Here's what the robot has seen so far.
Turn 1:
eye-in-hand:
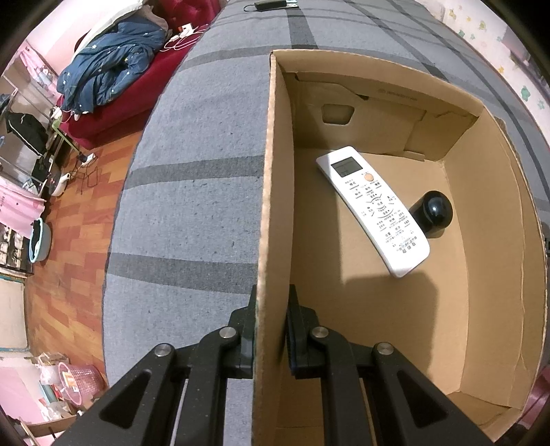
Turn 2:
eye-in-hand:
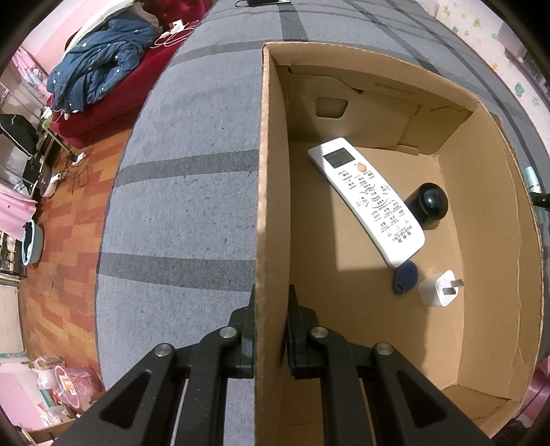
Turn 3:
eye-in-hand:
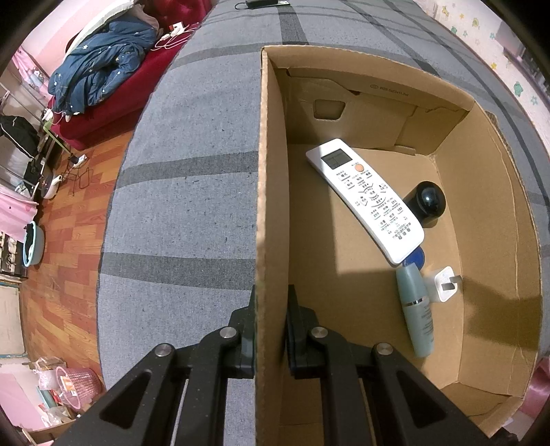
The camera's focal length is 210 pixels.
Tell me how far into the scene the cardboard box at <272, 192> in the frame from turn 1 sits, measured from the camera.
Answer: 8 centimetres.
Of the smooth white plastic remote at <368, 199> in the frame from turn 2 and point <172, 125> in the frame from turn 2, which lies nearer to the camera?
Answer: The smooth white plastic remote at <368, 199> in the frame from turn 2.
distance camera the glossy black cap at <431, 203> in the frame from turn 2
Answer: 15 centimetres.
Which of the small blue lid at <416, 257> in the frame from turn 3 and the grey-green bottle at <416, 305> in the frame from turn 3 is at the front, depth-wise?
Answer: The grey-green bottle.
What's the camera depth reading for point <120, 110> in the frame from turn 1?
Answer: 81 centimetres.
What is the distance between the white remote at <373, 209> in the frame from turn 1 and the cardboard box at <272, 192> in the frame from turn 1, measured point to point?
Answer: 12 centimetres.
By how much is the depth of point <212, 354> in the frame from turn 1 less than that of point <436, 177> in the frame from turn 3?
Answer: 13 centimetres.
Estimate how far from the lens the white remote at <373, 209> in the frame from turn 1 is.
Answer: 16 centimetres.
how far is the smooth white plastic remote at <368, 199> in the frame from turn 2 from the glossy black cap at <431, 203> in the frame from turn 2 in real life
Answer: 6 centimetres.
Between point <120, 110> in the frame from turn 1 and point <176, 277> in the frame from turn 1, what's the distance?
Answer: 126 centimetres.
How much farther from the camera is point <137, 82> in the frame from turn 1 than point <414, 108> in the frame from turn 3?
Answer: 57 centimetres.
